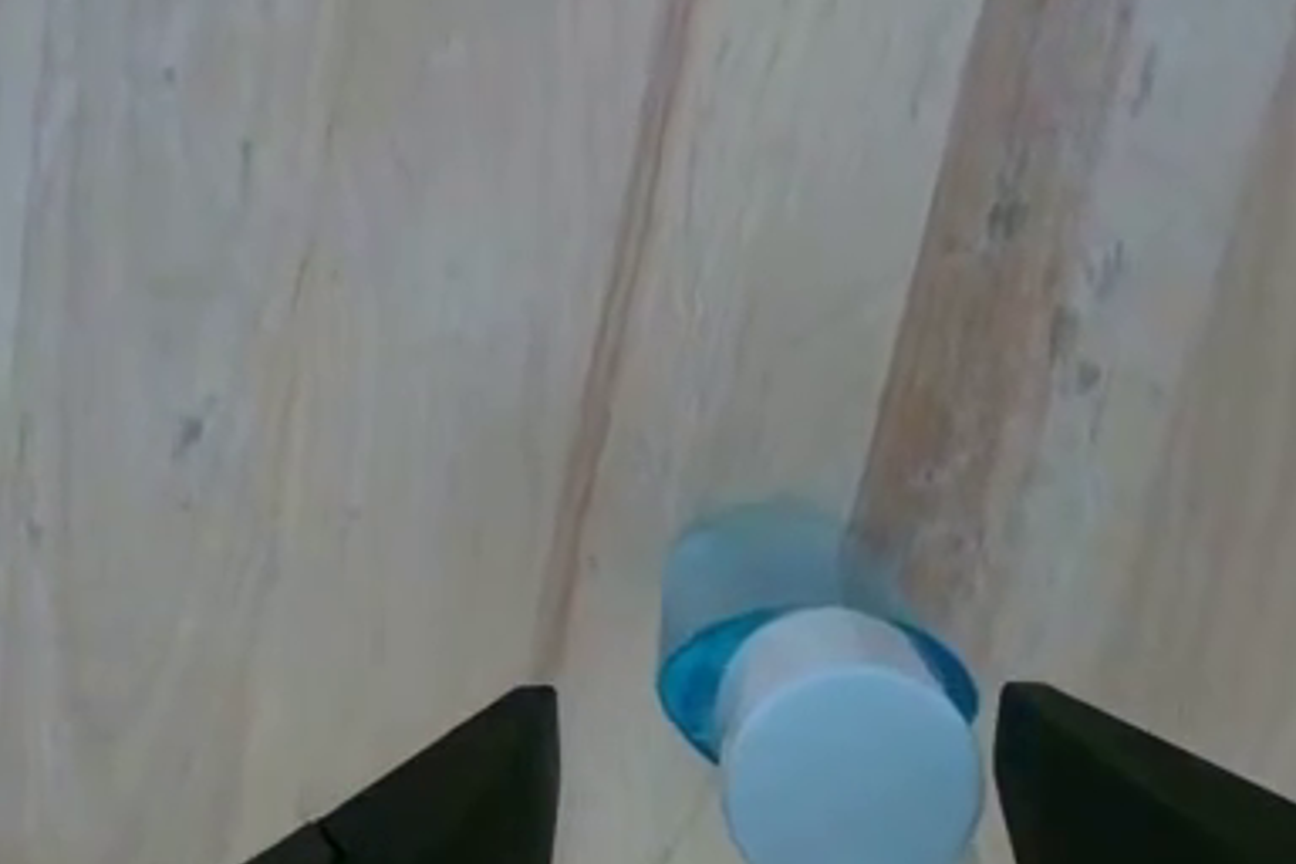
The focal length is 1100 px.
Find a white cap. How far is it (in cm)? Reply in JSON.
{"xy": [852, 771], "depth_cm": 9.5}
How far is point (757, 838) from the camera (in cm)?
9.6
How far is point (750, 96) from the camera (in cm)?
16.5
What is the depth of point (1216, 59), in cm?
16.3
